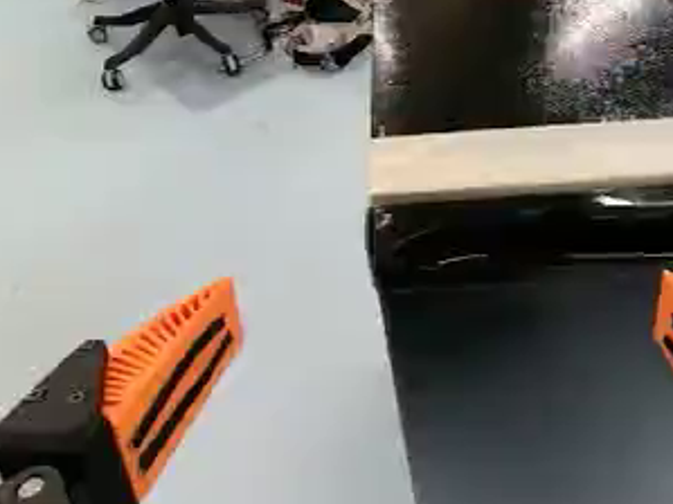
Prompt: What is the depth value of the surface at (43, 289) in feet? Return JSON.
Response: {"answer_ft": 4.7}

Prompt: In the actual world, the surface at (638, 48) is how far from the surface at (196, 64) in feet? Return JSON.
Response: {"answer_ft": 6.5}

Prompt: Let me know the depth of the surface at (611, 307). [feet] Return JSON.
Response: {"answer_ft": 0.9}

